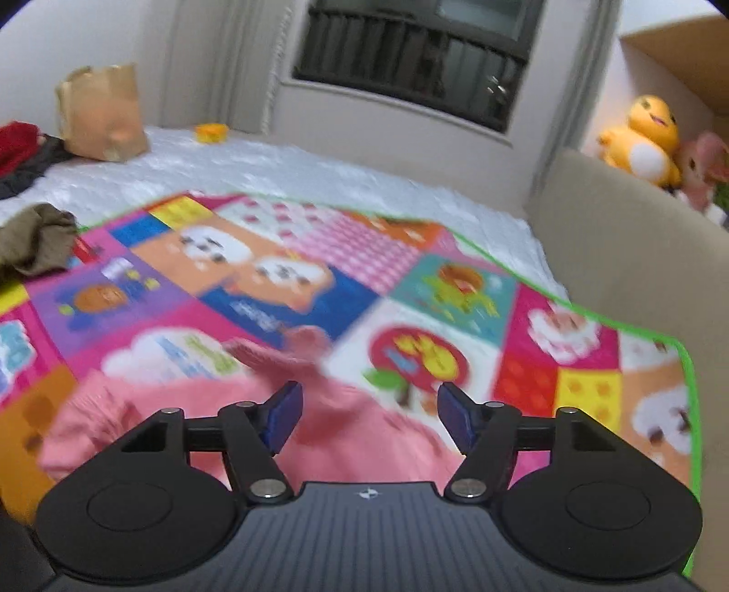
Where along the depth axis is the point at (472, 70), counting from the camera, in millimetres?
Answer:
1608 mm
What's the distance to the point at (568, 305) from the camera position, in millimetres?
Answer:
523 mm
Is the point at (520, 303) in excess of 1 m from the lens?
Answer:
nope
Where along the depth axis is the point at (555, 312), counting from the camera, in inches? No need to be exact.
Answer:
21 in
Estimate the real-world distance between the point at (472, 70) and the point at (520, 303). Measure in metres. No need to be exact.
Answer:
1.80 m
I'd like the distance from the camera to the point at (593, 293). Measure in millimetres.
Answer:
594 mm
